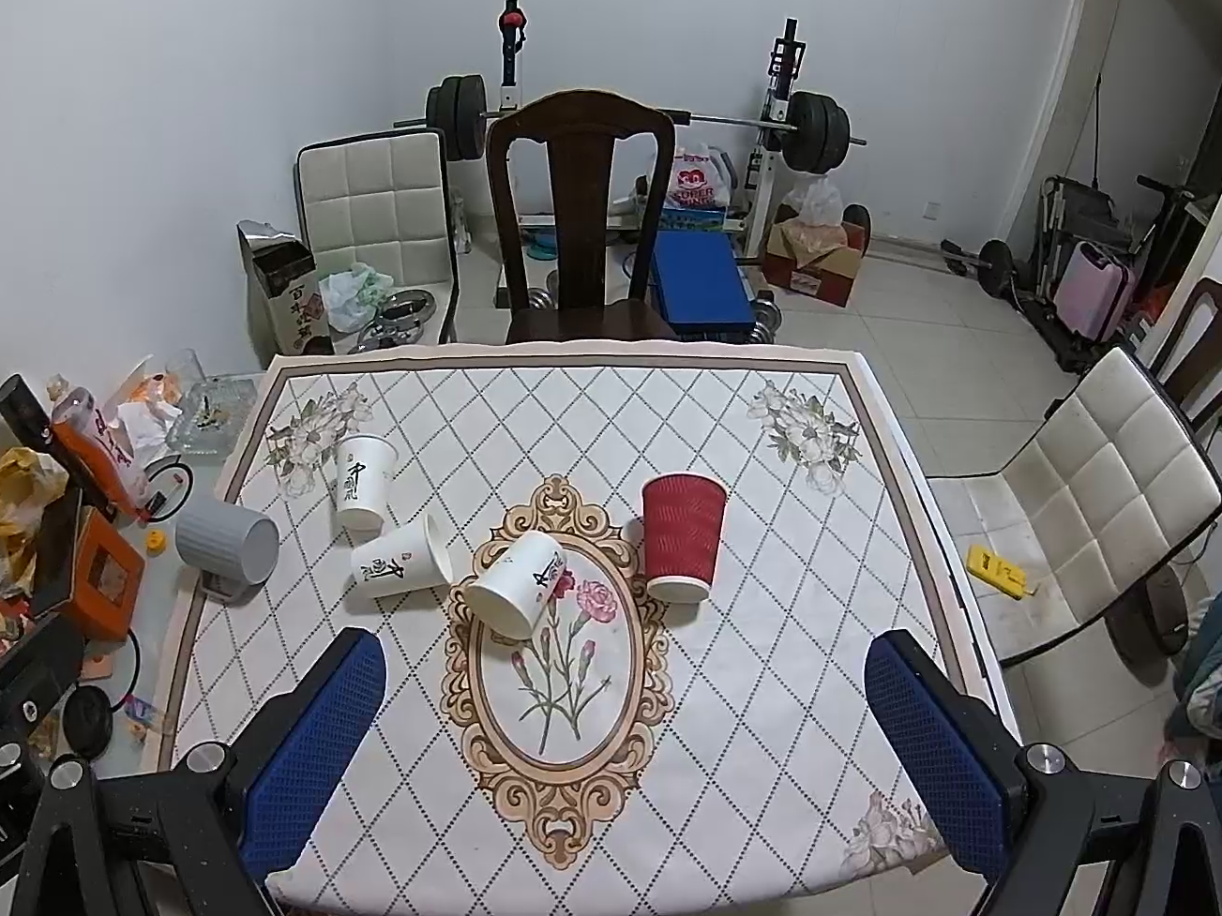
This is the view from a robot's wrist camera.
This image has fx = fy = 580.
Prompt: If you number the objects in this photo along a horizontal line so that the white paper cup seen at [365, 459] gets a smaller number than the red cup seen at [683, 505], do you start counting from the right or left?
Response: left

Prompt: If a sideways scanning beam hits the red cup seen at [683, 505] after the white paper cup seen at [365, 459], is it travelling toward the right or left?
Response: right

